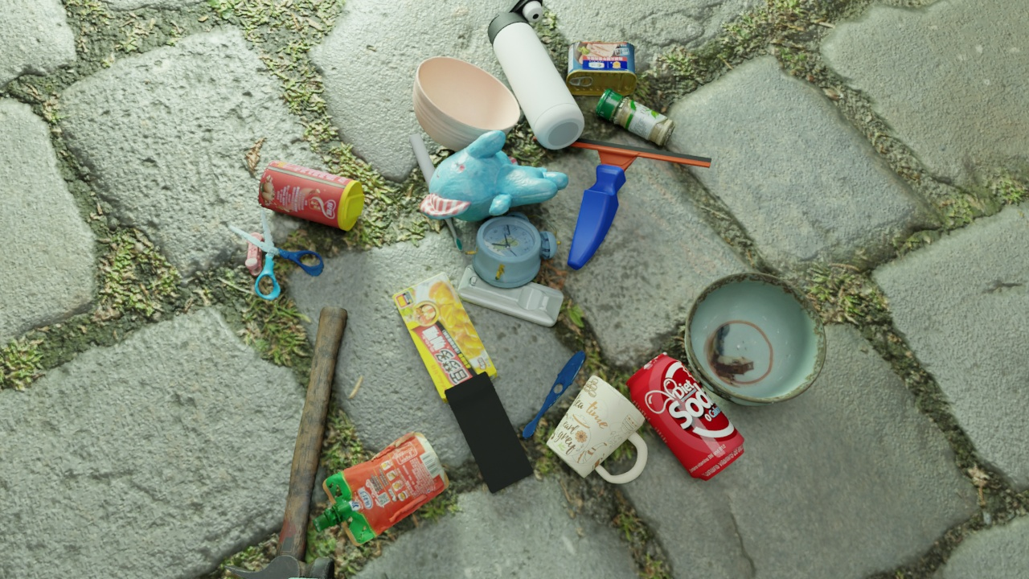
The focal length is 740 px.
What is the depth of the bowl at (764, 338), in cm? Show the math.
Edge pixels: (684, 338), (826, 339)
True size ≈ 16.9 cm
Size in the image = sqrt((826 - 684)^2 + (339 - 338)^2) = 142 px
Depth = focal length * true size / size in the image = 740 * 16.9 / 142 = 88.1 cm
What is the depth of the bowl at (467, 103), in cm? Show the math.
Edge pixels: (413, 107), (519, 108)
True size ≈ 14.4 cm
Size in the image = sqrt((519 - 413)^2 + (108 - 107)^2) = 106 px
Depth = focal length * true size / size in the image = 740 * 14.4 / 106 = 100.5 cm
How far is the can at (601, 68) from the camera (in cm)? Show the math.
Edge pixels: (565, 78), (636, 78)
True size ≈ 10.1 cm
Size in the image = 636 - 565 = 71 px
Depth = focal length * true size / size in the image = 740 * 10.1 / 71 = 105.3 cm
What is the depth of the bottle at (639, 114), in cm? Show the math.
Edge pixels: (599, 99), (671, 134)
True size ≈ 11.1 cm
Size in the image = sqrt((671 - 599)^2 + (134 - 99)^2) = 80 px
Depth = focal length * true size / size in the image = 740 * 11.1 / 80 = 102.7 cm
